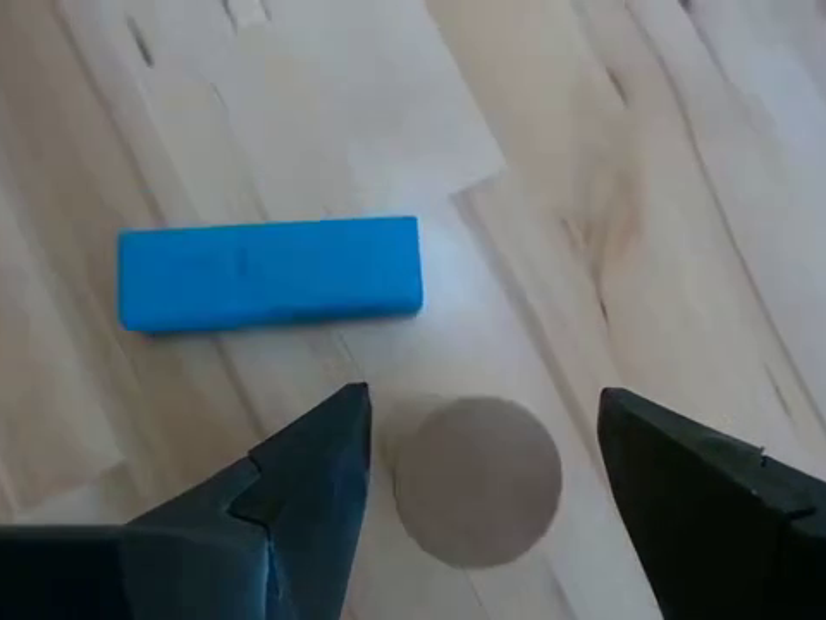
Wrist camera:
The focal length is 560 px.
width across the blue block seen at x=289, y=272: 2.6 cm
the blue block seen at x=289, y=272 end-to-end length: 7.5 cm
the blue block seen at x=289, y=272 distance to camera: 14.5 cm
